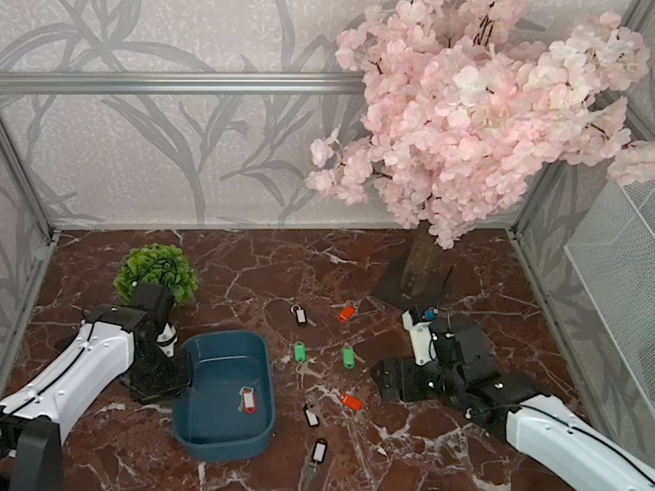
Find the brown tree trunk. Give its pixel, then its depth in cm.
(413, 281), 105.4 cm
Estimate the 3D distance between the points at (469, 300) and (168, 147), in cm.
74.4
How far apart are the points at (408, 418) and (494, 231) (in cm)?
59.5
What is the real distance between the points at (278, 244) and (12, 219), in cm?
61.4
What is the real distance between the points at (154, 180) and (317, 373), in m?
0.577
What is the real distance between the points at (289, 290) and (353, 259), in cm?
17.8
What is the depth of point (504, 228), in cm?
125.0
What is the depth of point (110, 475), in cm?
85.8
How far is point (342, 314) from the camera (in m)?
1.071
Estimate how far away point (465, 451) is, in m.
0.882
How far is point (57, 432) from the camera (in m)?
0.450
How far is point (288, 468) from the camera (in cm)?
86.4
